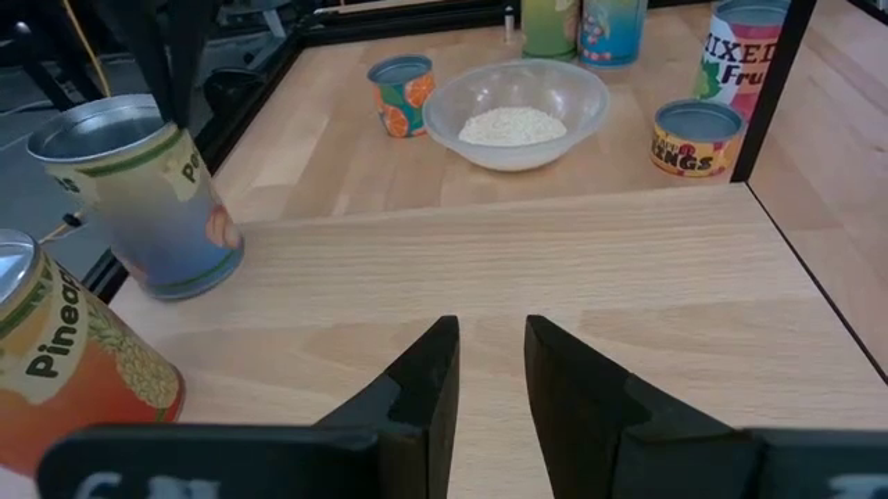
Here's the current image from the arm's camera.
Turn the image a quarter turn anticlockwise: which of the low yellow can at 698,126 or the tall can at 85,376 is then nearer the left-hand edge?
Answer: the low yellow can
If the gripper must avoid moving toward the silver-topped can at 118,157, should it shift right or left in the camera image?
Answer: right
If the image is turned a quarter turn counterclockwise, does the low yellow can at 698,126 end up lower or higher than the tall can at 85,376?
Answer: higher
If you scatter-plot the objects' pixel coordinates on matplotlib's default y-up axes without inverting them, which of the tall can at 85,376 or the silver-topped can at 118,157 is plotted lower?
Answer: the silver-topped can
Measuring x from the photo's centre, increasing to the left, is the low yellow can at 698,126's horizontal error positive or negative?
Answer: negative
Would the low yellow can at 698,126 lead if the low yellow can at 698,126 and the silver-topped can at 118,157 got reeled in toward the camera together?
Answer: no
